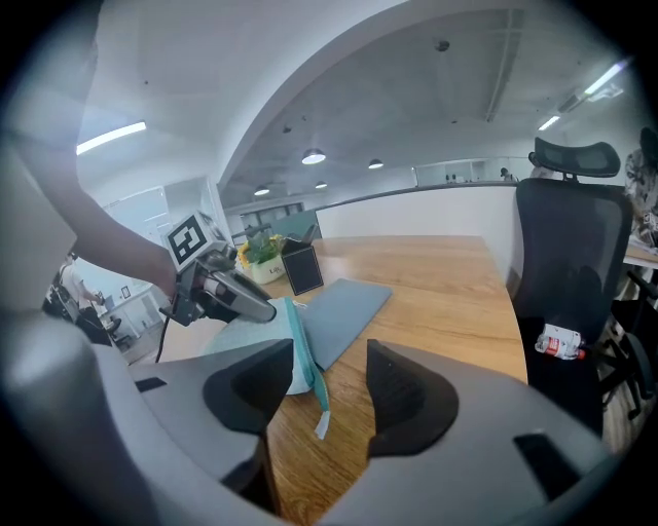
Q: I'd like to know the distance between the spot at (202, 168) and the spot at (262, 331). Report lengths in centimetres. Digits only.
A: 361.0
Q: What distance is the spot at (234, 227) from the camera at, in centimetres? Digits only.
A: 431.1
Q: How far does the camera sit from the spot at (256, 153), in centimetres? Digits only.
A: 303.6
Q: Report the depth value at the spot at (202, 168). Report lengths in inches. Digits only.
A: 85.7
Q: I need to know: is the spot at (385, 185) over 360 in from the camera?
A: no
